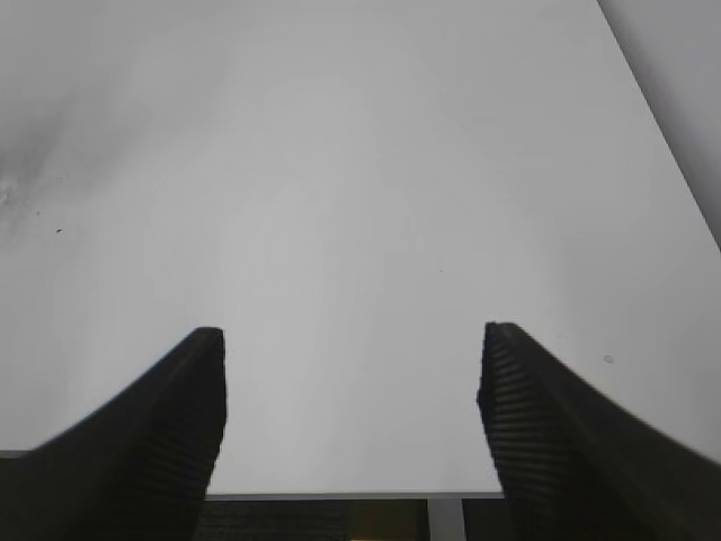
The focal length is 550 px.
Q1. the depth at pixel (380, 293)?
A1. 0.399 metres.

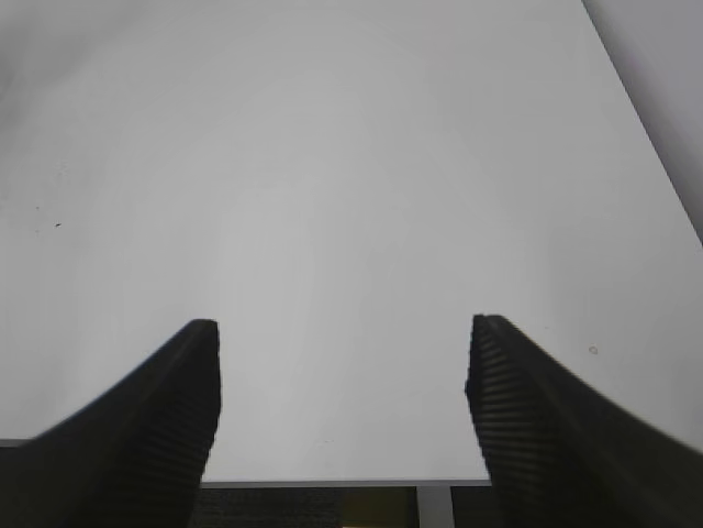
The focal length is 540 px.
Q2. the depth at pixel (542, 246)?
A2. 0.427 metres.

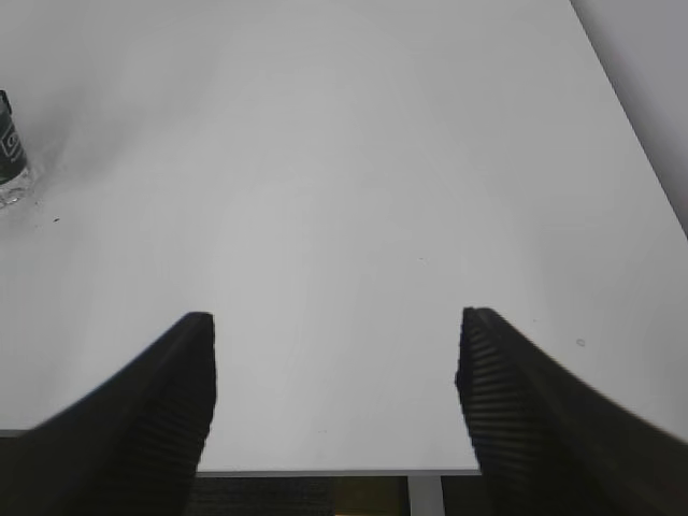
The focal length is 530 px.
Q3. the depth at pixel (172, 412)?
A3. 0.093 metres.

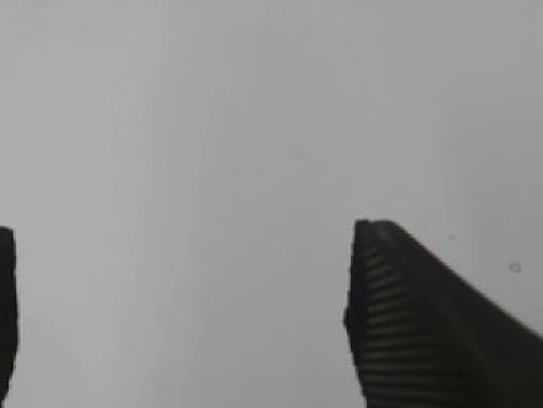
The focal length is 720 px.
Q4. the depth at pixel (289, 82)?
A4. 0.442 metres.

